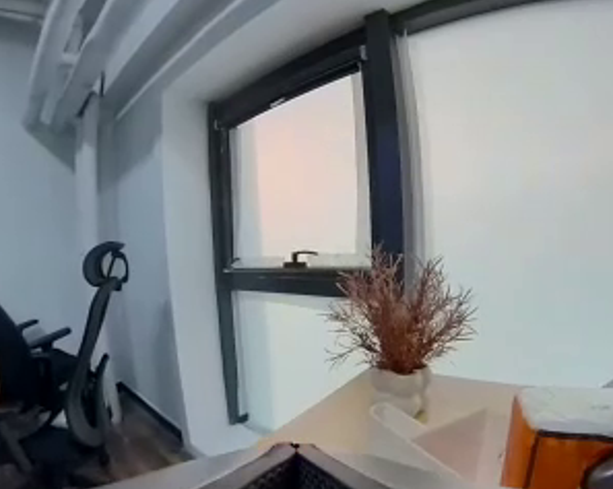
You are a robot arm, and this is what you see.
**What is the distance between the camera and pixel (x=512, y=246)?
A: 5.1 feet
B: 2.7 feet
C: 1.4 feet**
B

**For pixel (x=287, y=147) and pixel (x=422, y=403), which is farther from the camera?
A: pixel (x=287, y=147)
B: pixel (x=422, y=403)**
A

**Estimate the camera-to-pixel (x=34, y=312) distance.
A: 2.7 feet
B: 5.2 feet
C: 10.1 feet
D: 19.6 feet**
B

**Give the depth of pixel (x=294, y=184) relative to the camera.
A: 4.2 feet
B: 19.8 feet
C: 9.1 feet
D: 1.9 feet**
A

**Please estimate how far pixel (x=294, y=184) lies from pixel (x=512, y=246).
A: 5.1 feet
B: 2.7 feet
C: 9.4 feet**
B

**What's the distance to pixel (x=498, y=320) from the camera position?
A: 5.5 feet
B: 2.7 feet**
B

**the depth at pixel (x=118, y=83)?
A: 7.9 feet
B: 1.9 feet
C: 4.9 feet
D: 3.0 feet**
C

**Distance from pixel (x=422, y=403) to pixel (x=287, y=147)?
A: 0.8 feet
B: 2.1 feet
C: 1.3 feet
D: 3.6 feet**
D

